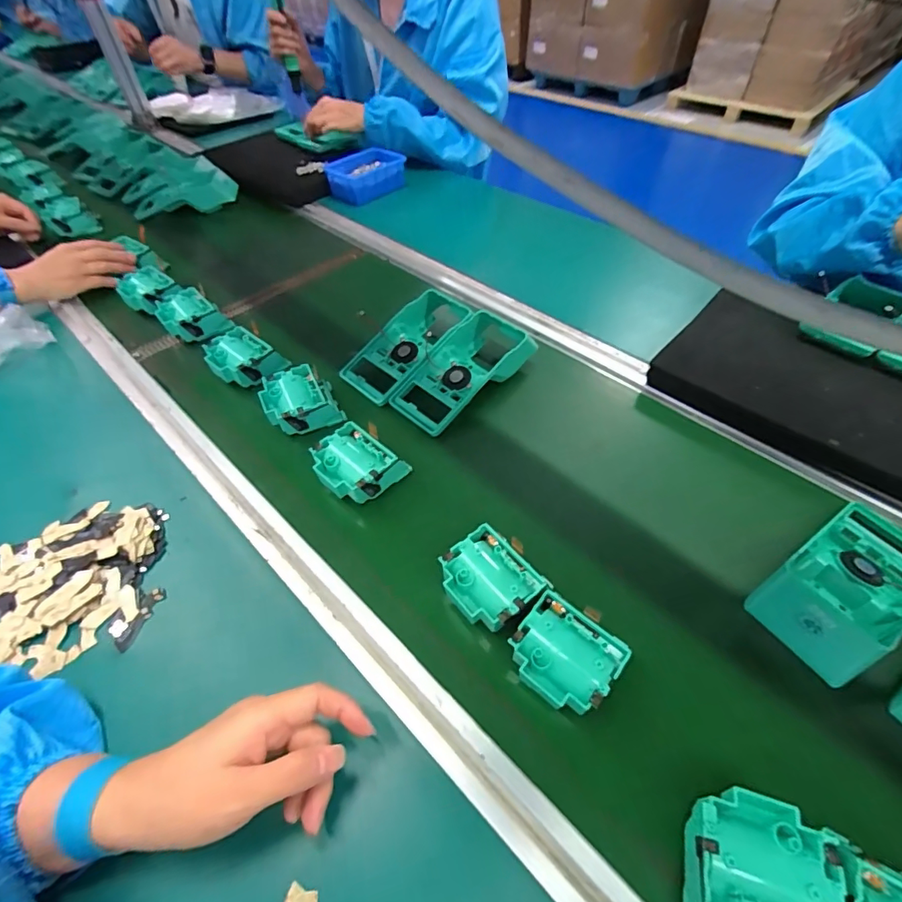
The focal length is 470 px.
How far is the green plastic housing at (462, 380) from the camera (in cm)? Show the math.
Edge pixels: (410, 421), (509, 324)
True span ≈ 16.7 cm
Span in pixels = sqrt((509 - 410)^2 + (421 - 324)^2) = 139 px
Distance from the camera = focal length * true span / span in pixels = 470 * 16.7 / 139 = 56.5 cm
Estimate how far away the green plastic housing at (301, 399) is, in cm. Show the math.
Edge pixels: (283, 370), (314, 432)
True span ≈ 7.9 cm
Span in pixels = sqrt((314 - 283)^2 + (432 - 370)^2) = 69 px
Distance from the camera = focal length * true span / span in pixels = 470 * 7.9 / 69 = 53.8 cm
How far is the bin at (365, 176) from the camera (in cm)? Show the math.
Edge pixels: (329, 188), (406, 161)
True span ≈ 16.4 cm
Span in pixels = sqrt((406 - 329)^2 + (188 - 161)^2) = 82 px
Distance from the camera = focal length * true span / span in pixels = 470 * 16.4 / 82 = 94.0 cm
